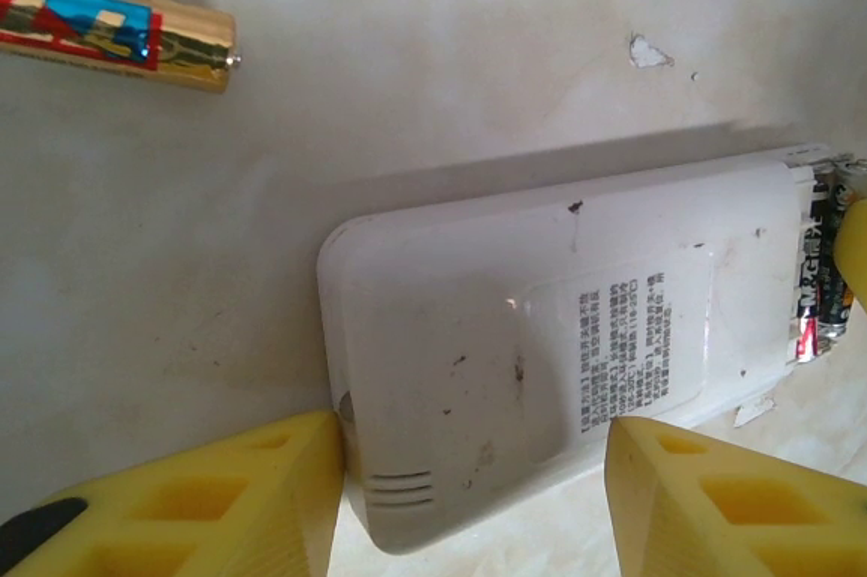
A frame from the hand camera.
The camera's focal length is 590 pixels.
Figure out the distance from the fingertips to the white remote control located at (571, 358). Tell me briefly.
Around 0.02 m, I'd say.
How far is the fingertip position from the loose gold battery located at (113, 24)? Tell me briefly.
Close to 0.08 m.
